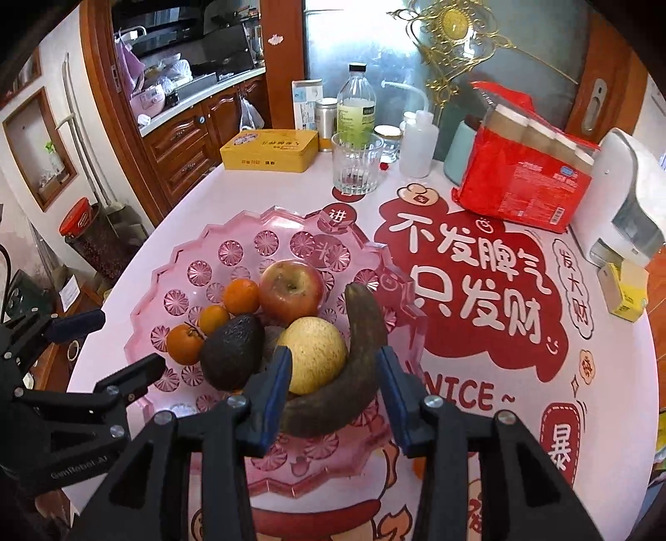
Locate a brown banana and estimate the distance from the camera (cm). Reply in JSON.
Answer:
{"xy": [366, 333], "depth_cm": 19.5}

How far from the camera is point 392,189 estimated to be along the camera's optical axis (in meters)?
0.41

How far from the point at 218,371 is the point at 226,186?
14.25 inches

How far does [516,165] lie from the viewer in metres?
0.28

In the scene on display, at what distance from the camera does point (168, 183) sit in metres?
1.02

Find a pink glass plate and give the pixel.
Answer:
(200, 266)

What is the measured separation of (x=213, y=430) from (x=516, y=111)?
18.17 inches

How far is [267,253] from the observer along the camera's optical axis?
0.28 meters

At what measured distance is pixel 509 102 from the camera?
23.1 centimetres

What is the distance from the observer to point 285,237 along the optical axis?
0.28 m

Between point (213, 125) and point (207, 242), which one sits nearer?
point (207, 242)

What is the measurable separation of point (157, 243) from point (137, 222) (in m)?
1.05

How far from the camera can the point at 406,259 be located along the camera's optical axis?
324 millimetres

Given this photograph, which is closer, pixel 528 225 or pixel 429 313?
pixel 429 313

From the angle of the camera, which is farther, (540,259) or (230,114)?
(230,114)

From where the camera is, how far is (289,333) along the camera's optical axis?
0.19 meters

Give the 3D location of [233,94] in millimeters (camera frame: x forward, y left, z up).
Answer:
(1199, 644, 1235)

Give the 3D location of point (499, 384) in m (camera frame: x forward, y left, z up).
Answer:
(0.229, -0.188, -0.112)

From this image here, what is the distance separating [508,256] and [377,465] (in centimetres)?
34.9
